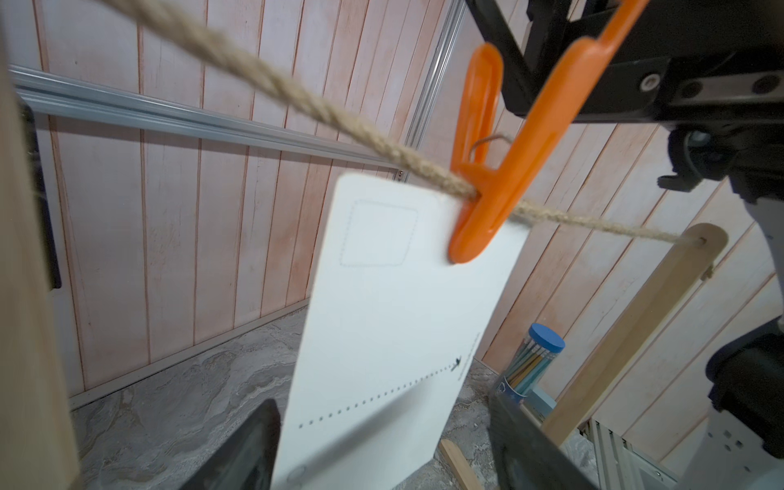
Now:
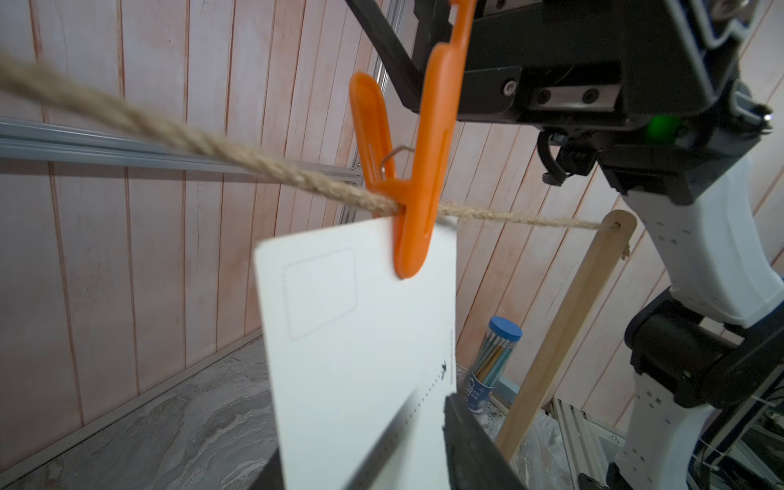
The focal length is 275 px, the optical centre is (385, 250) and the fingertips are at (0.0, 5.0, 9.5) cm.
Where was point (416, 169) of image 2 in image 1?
[507, 161]
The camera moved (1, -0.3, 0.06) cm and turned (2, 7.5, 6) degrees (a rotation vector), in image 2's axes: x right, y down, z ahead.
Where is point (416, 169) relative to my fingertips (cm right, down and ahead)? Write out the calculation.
In image 1: (507, 161)
Lens distortion: small
Without the rotation = (507, 161) rotated by (-2, -7.5, -6) degrees = (456, 165)
Disparity in x = 456 - 416 = 40 px
Pixels from centre = 456 - 385 = 71 px
Depth = (focal length · move right - pixels from centre · move ahead) / disparity = (275 · 1 - 71 · 0.06) / 40 = (275 - 4.26) / 40 = 270.74 / 40 = 6.8 cm
Right of the camera = (x - centre x) · depth / focal length = (416 - 385) · 6.8 / 275 = 0.8 cm
Down from the camera = (y - centre y) · depth / focal length = (169 - 250) · 6.8 / 275 = -2.0 cm
From the fingertips = (right, down, depth) - fingertips = (0.8, -2.0, 6.8) - (0.0, 5.0, 9.5) = (0.8, -7.0, -2.7) cm
Would closing now pinch that exact spot? no
